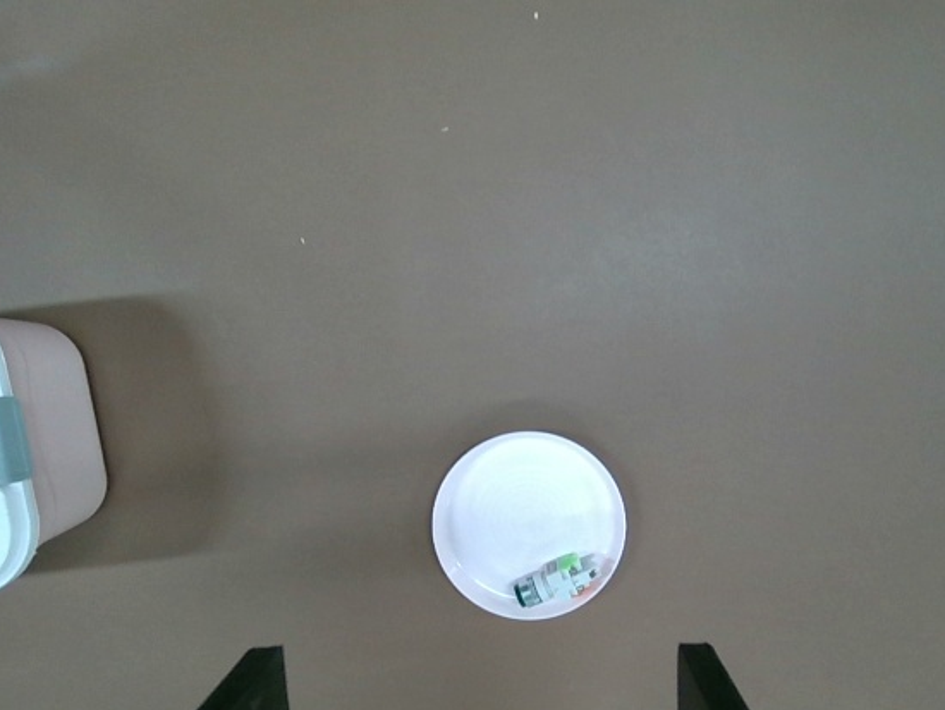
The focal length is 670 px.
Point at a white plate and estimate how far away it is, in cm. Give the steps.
Position in the image: (528, 499)
Edge pixels: (433, 526), (624, 526)
Size in pixels = 624 - 433 = 191 px
True size ≈ 18.3 cm
Distance from the camera = focal length · true size / size in pixels = 670 · 18.3 / 191 = 64.2 cm
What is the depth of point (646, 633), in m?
0.660
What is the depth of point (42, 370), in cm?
55.8
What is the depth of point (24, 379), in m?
0.532
